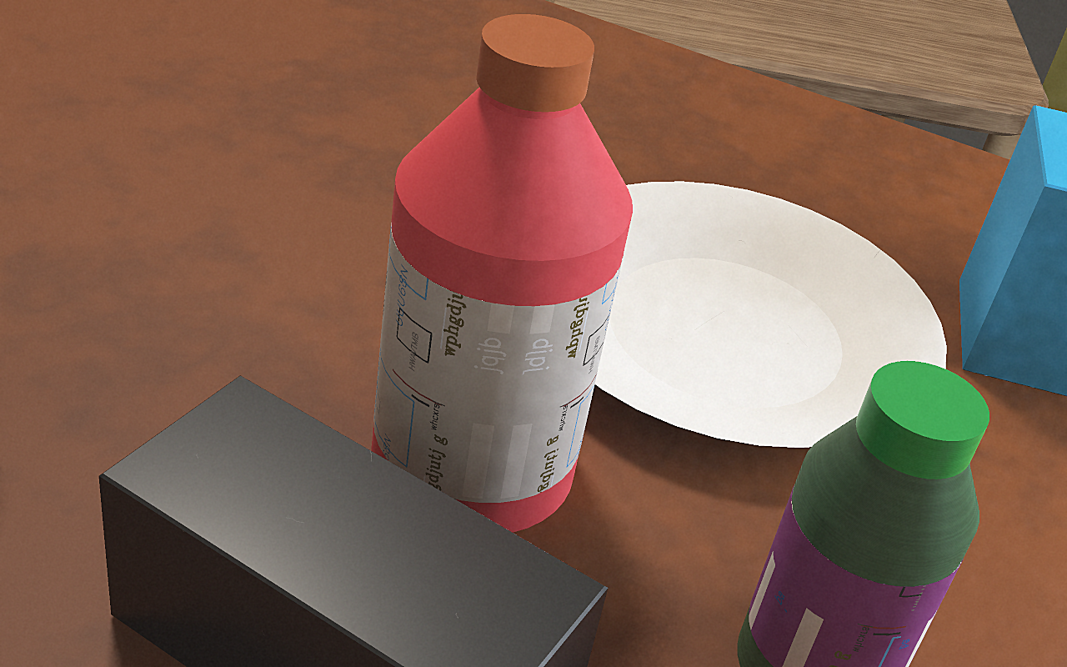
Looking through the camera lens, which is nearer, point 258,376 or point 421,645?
point 421,645

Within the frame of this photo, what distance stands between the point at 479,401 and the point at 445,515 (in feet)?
0.156

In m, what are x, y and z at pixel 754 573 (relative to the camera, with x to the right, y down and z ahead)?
(0.071, 0.076, 0.423)

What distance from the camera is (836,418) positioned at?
0.468 metres

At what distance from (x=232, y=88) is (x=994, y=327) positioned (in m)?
0.351

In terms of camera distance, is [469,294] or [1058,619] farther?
[1058,619]

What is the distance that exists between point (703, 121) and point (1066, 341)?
0.717 feet

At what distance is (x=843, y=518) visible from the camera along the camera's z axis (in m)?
0.337

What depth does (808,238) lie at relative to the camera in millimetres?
555

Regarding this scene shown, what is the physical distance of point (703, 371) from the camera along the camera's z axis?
492mm

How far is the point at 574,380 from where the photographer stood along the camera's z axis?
39.1 cm

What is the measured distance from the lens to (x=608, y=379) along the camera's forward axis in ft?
1.512

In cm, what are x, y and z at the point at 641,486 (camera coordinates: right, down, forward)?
(3.6, 5.1, 44.6)

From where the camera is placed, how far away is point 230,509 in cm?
33.7

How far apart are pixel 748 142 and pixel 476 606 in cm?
37.5

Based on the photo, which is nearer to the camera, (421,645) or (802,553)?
(421,645)

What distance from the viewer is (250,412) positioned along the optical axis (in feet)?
1.198

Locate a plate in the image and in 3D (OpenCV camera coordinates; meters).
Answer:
(755, 316), at (0.088, -0.007, 0.524)
